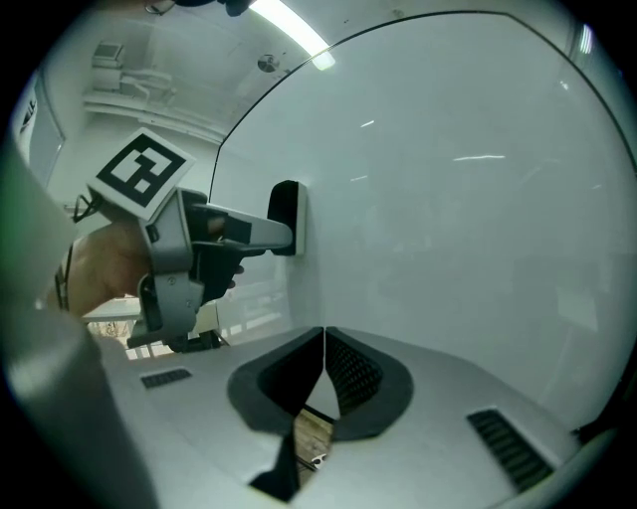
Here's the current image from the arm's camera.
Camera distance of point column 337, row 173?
190 mm
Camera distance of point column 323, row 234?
200 mm
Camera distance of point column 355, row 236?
175 mm
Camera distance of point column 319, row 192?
206 mm
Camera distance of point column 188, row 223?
101 mm
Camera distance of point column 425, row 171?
128 mm
